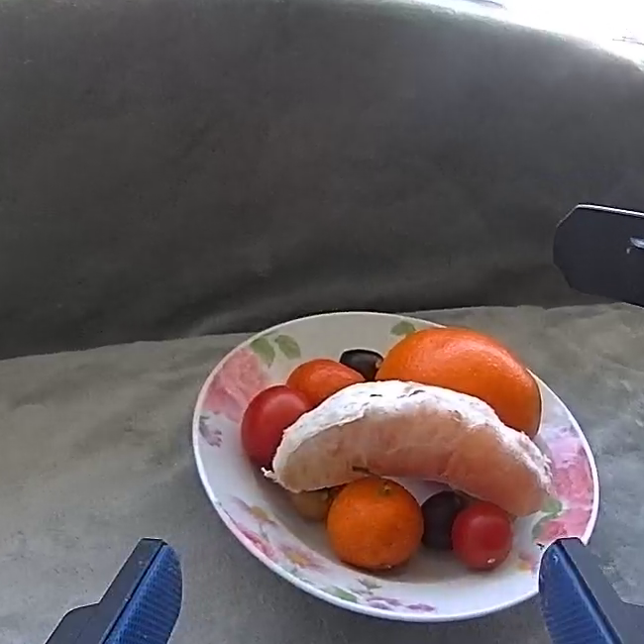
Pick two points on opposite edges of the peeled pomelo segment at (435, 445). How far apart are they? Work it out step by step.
Real span ≈ 10.2 cm
Edges: (286, 429), (546, 458)
Apparent span = sqrt((546 - 286)^2 + (458 - 429)^2) = 262 px
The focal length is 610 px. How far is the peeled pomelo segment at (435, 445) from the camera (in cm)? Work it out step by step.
Depth = focal length * real span / apparent span = 610 * 10.2 / 262 = 23.7 cm
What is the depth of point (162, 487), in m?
0.252
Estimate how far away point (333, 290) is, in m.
0.382
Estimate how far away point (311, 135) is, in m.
0.311
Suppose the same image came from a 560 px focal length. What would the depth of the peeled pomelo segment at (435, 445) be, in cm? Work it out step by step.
Depth = focal length * real span / apparent span = 560 * 10.2 / 262 = 21.8 cm
